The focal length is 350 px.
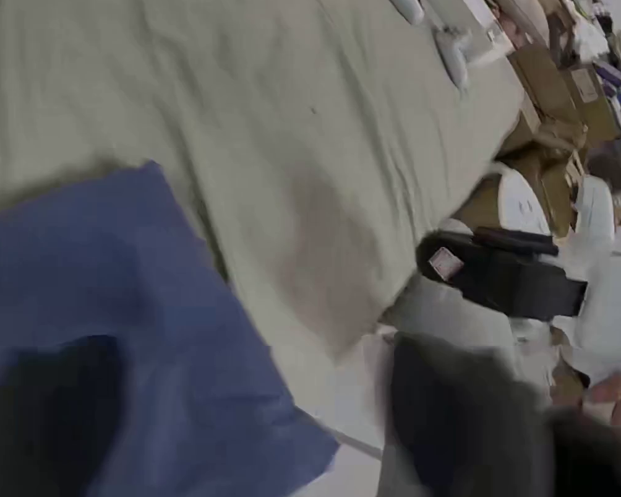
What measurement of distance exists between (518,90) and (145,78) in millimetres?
927

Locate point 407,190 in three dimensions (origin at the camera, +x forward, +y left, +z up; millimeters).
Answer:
(361, -103, 58)

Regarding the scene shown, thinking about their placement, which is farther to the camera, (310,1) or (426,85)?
(426,85)

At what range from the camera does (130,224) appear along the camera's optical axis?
7.12 inches

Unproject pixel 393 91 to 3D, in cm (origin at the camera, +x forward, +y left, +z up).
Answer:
(38.9, -10.5, 18.4)

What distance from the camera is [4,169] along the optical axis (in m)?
0.148

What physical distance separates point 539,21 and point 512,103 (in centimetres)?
42.1

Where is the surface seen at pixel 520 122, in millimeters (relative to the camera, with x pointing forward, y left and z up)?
(990, -707, 376)

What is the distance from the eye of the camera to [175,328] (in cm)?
19.0

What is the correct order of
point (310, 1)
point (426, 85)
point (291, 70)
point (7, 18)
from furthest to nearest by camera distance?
point (426, 85)
point (310, 1)
point (291, 70)
point (7, 18)

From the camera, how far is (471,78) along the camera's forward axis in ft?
1.886

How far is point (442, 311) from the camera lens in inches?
13.57

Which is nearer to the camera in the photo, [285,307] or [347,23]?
[285,307]

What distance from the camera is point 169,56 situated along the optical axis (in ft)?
0.730

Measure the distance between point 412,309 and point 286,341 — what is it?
0.525 feet

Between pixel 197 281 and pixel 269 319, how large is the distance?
6.2 centimetres

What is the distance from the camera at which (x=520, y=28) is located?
844mm

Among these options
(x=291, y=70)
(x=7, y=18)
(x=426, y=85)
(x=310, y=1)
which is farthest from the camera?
(x=426, y=85)

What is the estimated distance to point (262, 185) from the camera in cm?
25.6

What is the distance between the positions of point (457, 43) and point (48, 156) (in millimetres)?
616

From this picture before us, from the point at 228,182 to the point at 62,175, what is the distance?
112 millimetres

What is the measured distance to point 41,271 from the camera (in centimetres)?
14.9

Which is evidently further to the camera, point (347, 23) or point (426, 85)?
point (426, 85)
